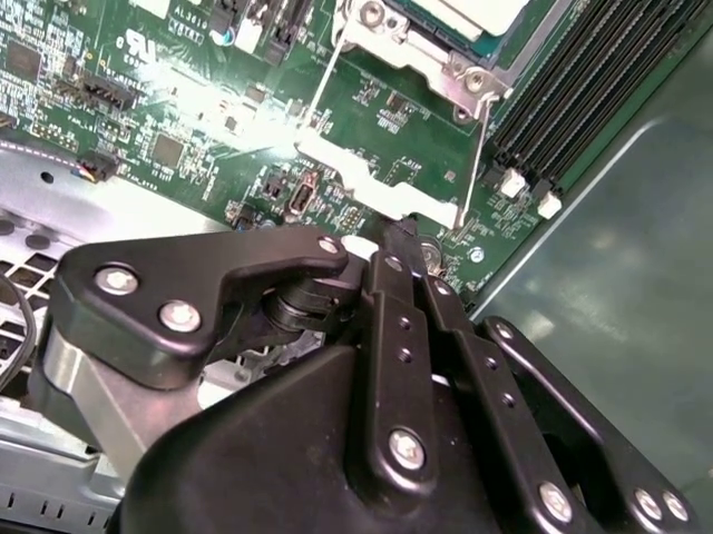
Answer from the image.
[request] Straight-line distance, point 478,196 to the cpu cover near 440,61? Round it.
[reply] approximately 6 cm
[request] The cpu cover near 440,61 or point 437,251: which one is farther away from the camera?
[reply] point 437,251
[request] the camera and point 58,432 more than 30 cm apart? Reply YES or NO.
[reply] NO
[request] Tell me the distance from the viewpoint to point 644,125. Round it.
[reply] approximately 18 cm
